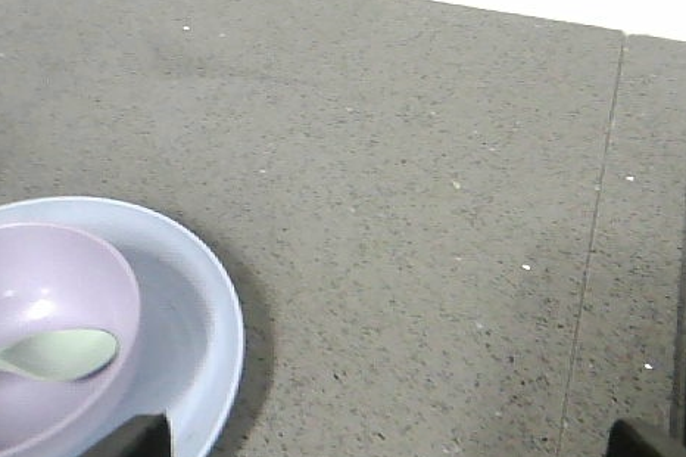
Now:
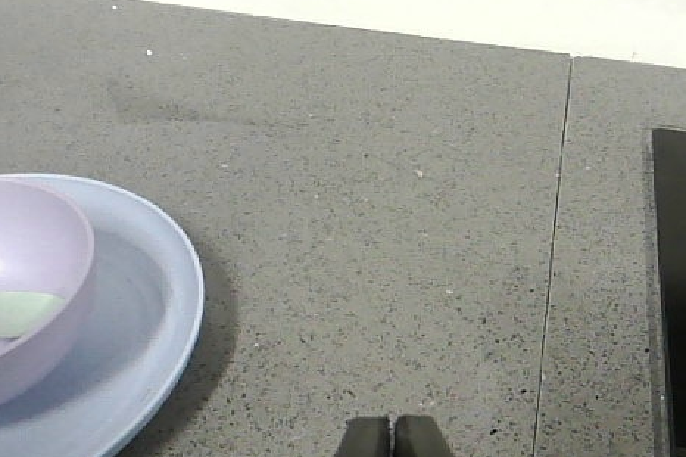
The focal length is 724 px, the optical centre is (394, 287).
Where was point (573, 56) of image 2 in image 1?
[626, 34]
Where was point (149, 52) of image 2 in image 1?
[186, 27]
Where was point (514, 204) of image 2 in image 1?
[550, 222]
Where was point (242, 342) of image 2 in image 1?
[279, 377]
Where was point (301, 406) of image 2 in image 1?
[333, 448]
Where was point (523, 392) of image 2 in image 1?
[545, 442]
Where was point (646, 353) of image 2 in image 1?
[670, 401]
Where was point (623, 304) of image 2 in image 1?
[651, 344]
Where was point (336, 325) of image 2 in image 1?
[368, 360]
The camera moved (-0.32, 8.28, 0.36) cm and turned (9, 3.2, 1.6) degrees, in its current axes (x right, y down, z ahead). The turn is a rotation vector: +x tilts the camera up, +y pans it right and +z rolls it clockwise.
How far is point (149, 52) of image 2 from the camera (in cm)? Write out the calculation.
Match in image 1: (186, 27)
Lens distortion: small
Corrected for the turn = (186, 27) rotated by (-9, -3.2, -1.6) degrees = (146, 152)
Parallax in y = 152 - 52 = 100 px
Pixels from centre = 152 - 287 = -135 px
Depth = (focal length * move down - pixels from centre * move ahead) / parallax = (724 * 8.28 - (-135) * 0.36) / 100 = (5994.72 - (-48.6)) / 100 = 6043.32 / 100 = 60.4 cm
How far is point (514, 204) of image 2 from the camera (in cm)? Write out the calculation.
Match in image 1: (550, 222)
Lens distortion: small
Corrected for the turn = (550, 222) rotated by (-9, -3.2, -1.6) degrees = (508, 332)
Parallax in y = 332 - 204 = 128 px
Pixels from centre = 332 - 287 = 45 px
Depth = (focal length * move down - pixels from centre * move ahead) / parallax = (724 * 8.28 - 45 * 0.36) / 128 = (5994.72 - 16.2) / 128 = 5978.52 / 128 = 46.7 cm
